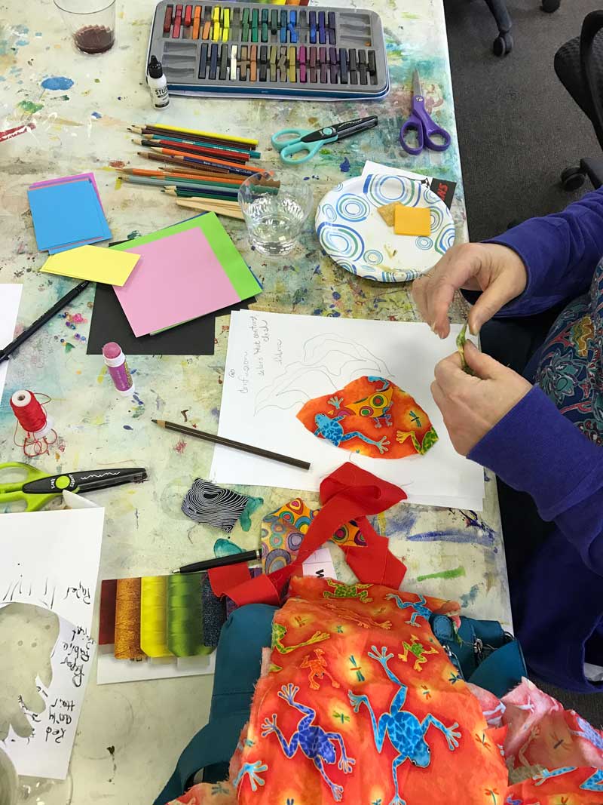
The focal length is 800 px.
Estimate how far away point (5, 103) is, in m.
1.029
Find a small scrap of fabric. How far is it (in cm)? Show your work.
Position in the image: (370, 419)
Edge pixels: (302, 408), (434, 431)
Apparent size = √((434 − 302)² + (431 − 408)²) = 134 px
True size ≈ 14.0 cm
Distance = focal length × true size ÷ apparent size = 800 × 14.0 ÷ 134 = 83.6 cm
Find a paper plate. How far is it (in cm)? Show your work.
Position in the image: (372, 232)
Edge pixels: (316, 215), (453, 242)
Apparent size = √((453 − 316)² + (242 − 215)²) = 140 px
True size ≈ 16.6 cm
Distance = focal length × true size ÷ apparent size = 800 × 16.6 ÷ 140 = 94.9 cm
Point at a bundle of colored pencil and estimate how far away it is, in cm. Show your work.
Position in the image: (194, 165)
Edge pixels: (139, 152), (277, 186)
Apparent size = √((277 − 139)² + (186 − 152)²) = 142 px
True size ≈ 17.4 cm
Distance = focal length × true size ÷ apparent size = 800 × 17.4 ÷ 142 = 98.0 cm
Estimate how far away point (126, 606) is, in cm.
73.7
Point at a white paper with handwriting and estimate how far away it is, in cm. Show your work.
Position in the image: (317, 371)
Edge pixels: (226, 371), (482, 470)
Apparent size = √((482 − 226)² + (470 − 371)²) = 274 px
True size ≈ 29.3 cm
Distance = focal length × true size ÷ apparent size = 800 × 29.3 ÷ 274 = 85.5 cm
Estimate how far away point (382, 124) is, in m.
1.038
